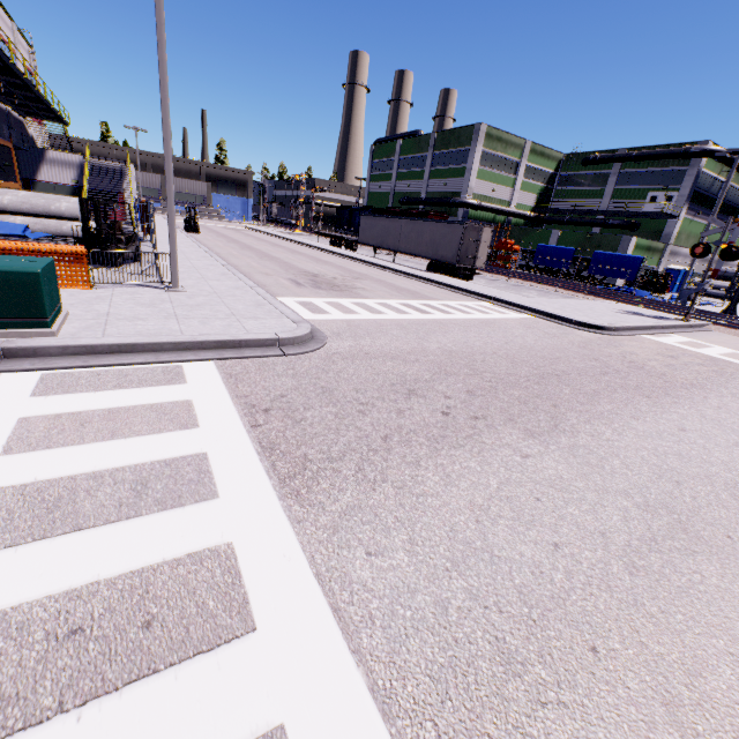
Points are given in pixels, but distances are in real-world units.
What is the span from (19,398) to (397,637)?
5.45 m

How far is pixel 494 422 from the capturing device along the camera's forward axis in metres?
5.98

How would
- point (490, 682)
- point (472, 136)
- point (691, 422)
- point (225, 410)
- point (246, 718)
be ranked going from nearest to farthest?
point (246, 718) → point (490, 682) → point (225, 410) → point (691, 422) → point (472, 136)

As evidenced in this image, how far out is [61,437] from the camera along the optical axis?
419cm

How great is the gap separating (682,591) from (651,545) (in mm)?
534

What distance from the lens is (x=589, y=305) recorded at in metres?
20.1

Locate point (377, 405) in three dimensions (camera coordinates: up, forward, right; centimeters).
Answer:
(-59, 597, 12)

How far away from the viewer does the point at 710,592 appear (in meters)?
3.33

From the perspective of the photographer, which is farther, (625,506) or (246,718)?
(625,506)

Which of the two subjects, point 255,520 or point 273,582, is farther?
point 255,520

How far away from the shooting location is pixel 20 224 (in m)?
15.5

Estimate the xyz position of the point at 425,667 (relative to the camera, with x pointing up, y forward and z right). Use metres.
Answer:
(-1.98, 2.45, 0.37)

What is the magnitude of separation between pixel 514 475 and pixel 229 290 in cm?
1000

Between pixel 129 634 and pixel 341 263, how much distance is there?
2543cm

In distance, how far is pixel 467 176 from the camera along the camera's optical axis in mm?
44000

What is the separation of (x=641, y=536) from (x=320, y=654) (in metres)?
3.52

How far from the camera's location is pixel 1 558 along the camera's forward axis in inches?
109

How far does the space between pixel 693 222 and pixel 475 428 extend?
177 feet

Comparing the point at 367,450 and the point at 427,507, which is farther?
the point at 367,450

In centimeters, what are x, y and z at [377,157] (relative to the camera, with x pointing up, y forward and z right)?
(3451, 6019, 122)

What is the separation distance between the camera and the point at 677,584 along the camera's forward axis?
337cm

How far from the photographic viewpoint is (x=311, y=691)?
2.25 m

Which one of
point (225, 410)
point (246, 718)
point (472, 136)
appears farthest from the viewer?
point (472, 136)
